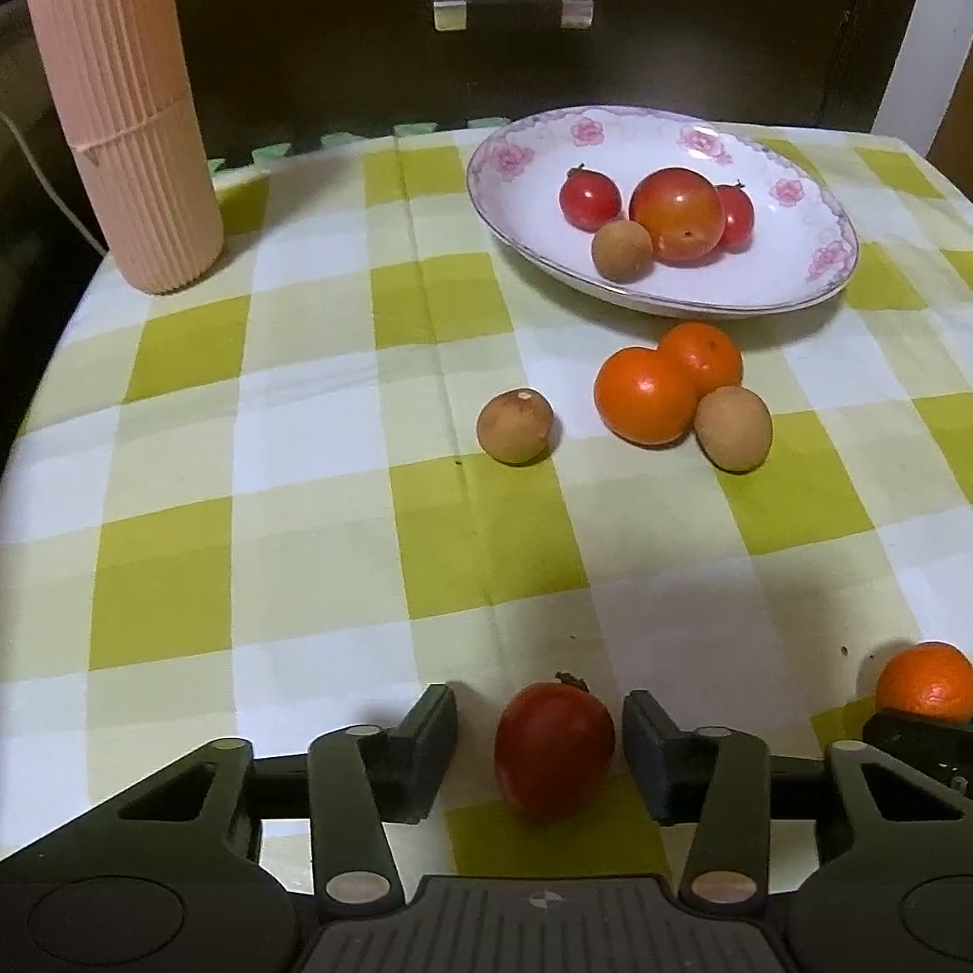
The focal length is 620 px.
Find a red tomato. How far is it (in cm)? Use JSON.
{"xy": [554, 751], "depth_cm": 13.6}
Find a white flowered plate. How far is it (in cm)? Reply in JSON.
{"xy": [512, 242], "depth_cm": 20.9}
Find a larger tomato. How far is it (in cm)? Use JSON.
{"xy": [677, 214], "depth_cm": 22.5}
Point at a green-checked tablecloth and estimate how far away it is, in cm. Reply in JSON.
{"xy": [462, 565], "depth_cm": 18.7}
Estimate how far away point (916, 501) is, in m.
0.211
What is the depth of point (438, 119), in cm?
31.0
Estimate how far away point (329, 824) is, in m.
0.073
